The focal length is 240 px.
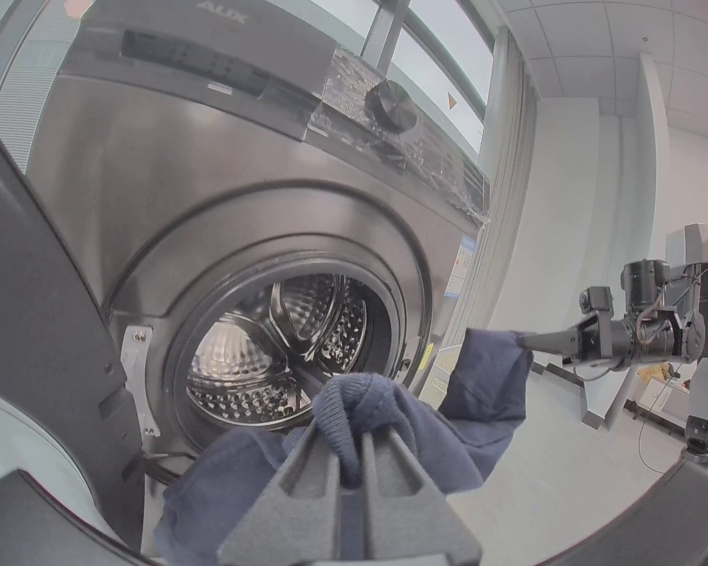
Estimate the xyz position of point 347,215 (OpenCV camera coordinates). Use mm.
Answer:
(-7, -71, 250)

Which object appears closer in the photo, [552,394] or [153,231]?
[153,231]

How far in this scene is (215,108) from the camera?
13.9cm

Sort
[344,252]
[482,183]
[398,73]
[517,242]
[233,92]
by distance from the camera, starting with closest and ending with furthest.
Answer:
[233,92]
[344,252]
[482,183]
[398,73]
[517,242]

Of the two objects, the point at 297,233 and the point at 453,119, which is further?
the point at 453,119

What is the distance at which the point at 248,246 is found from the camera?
7.89 inches

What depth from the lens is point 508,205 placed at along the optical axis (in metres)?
1.814

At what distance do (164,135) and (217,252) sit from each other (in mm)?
101

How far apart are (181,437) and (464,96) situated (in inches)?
89.00

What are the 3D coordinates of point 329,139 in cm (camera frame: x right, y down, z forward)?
(-2.1, -13.1, 19.9)

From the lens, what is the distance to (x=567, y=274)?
1815mm

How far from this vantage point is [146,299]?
0.158m

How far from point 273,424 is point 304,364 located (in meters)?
0.256

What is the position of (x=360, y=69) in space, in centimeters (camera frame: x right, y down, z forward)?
(0.9, -21.9, 19.5)

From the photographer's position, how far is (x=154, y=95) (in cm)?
10.9

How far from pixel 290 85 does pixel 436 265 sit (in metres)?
0.306

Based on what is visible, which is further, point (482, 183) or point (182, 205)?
point (482, 183)

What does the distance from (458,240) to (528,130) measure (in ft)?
8.374

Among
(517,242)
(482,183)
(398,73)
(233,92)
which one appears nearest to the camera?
(233,92)

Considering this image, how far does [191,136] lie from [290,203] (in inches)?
3.95

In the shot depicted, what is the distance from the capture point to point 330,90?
0.178 metres

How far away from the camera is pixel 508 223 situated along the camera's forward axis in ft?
6.250

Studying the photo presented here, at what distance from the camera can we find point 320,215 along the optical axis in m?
0.232
